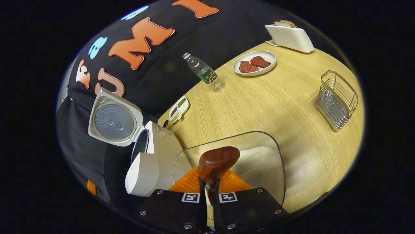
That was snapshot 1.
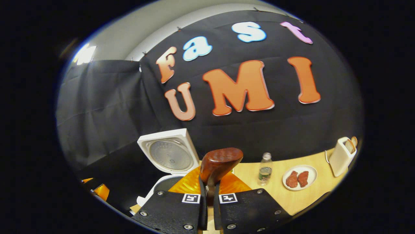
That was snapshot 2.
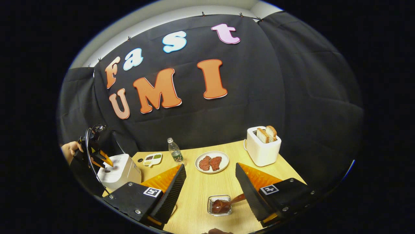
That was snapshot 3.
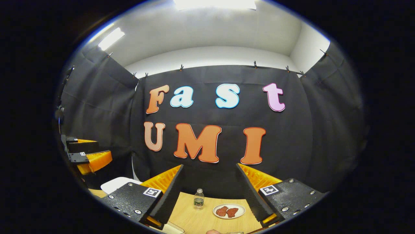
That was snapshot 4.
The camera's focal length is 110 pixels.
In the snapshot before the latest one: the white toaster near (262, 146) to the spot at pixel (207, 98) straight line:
47cm
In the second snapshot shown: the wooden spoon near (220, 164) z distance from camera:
7cm
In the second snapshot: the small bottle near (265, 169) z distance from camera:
33cm
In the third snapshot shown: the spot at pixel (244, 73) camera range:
61cm
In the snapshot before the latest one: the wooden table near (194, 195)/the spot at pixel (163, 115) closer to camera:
The wooden table near (194, 195)
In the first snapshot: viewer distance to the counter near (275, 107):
22cm
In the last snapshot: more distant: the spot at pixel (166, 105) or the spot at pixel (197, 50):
The spot at pixel (197, 50)
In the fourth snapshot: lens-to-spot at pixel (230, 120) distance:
72cm
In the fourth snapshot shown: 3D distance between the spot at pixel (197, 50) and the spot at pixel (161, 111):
149cm
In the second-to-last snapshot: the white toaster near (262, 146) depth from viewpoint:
38cm
